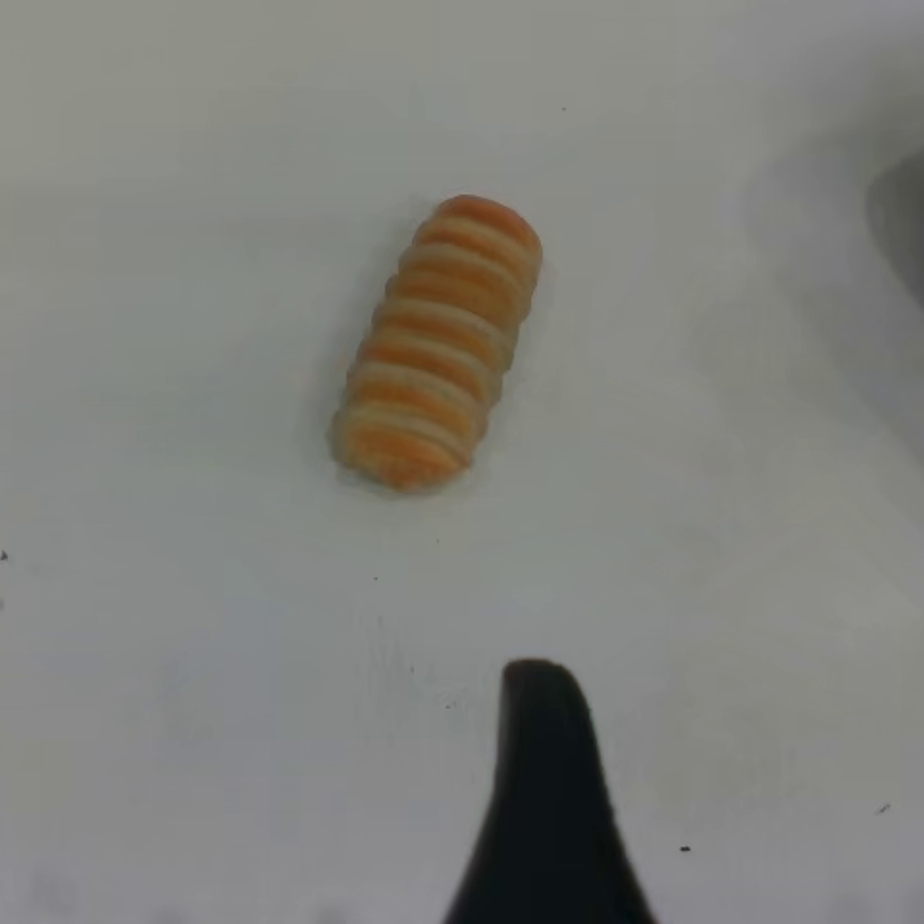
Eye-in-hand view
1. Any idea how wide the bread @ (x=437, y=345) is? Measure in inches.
Best guess: 2.5 in.
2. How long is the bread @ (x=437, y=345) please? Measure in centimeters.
I'd say 14.3 cm.
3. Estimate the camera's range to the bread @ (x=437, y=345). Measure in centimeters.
Looks like 50.6 cm.
